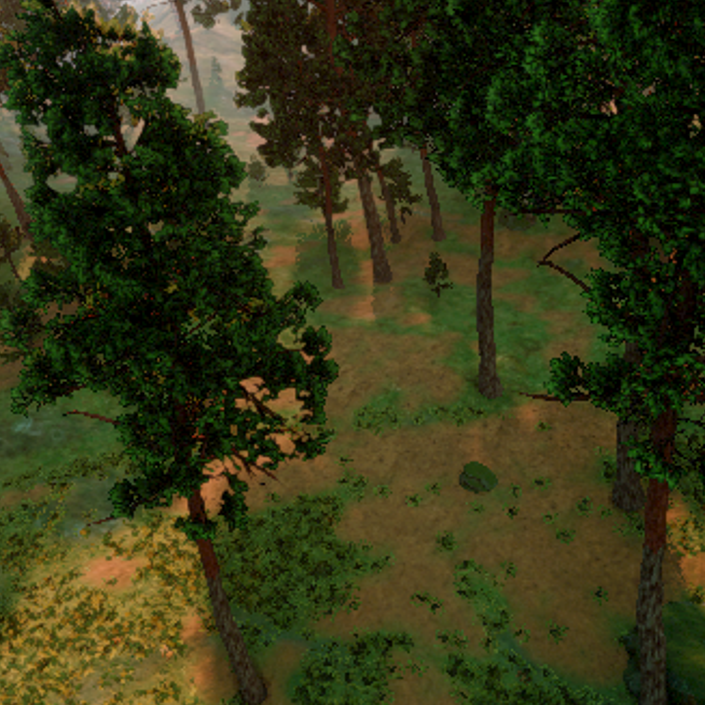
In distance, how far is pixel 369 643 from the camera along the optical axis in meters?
28.7

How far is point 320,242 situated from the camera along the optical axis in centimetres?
5894

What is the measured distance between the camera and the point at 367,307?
1948 inches

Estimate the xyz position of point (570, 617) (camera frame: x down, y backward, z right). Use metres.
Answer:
(10.01, -29.67, 8.46)

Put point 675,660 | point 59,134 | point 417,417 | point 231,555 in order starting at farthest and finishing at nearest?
point 417,417
point 231,555
point 675,660
point 59,134

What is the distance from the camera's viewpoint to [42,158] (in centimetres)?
1426

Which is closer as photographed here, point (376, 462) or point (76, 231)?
point (76, 231)

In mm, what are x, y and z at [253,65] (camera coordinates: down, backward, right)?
(-18358, -41310, -6349)

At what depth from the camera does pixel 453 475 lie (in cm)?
3589

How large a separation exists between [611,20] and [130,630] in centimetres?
2739

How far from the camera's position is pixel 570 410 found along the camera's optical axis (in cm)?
3905

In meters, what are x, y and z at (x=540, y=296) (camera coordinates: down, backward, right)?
(-4.37, -50.02, 13.37)

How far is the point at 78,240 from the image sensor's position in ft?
50.1

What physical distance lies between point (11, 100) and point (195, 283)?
5544mm

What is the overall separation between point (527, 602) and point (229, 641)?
12219mm

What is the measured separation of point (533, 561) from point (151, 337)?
22.1m

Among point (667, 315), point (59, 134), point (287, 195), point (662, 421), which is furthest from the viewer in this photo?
point (287, 195)

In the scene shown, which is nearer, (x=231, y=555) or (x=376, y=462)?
(x=231, y=555)

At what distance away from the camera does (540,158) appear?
15.0m

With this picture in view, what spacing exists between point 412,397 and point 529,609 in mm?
13324

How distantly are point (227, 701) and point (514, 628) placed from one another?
440 inches

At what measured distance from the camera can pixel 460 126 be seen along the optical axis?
1959cm

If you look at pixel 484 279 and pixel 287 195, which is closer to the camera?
pixel 484 279
